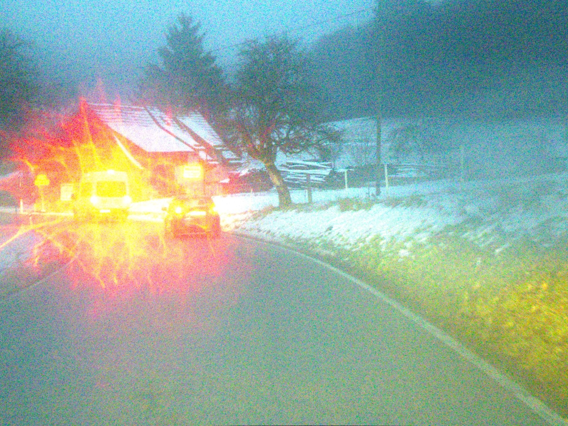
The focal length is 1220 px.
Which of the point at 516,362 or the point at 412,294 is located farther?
the point at 412,294

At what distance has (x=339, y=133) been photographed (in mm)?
50104

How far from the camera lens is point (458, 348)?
1140 cm

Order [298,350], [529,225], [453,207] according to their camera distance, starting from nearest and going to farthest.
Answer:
[298,350]
[529,225]
[453,207]

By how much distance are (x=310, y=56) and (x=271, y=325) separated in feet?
118

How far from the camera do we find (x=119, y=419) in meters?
8.18

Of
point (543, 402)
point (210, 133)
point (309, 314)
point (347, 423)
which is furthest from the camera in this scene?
point (210, 133)

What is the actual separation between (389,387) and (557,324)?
6.83 feet

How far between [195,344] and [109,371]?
5.83ft

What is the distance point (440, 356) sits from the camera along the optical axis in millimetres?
10903

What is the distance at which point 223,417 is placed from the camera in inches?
321

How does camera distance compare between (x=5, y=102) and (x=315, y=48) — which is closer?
(x=315, y=48)

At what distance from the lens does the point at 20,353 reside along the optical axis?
11.7 metres

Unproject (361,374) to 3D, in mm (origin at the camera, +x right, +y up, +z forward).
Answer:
(634, -1301, 9879)

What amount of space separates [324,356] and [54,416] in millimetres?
3405

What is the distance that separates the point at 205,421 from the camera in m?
8.12

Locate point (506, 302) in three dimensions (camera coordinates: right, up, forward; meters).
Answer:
(2.25, -0.91, 12.29)

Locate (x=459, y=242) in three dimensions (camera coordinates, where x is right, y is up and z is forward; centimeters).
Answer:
(259, -43, 1789)

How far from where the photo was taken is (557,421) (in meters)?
7.89

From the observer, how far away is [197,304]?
16353 mm

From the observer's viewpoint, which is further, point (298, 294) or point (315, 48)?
point (315, 48)

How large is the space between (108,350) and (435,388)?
11.9 feet

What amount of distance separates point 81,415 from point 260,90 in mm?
40142
